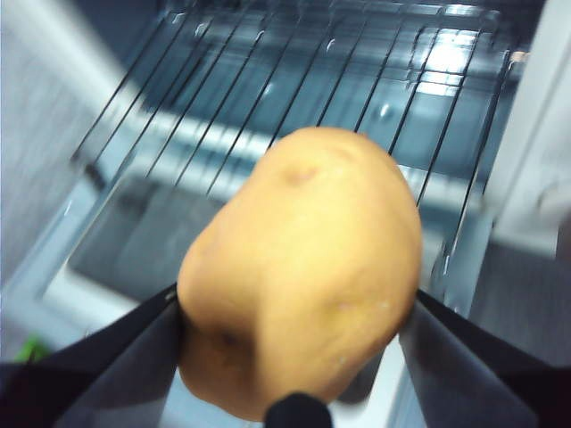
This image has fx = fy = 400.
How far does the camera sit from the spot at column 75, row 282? 31.9 cm
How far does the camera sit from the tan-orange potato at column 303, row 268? 8.8 cm
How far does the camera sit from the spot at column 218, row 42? 34.2 cm
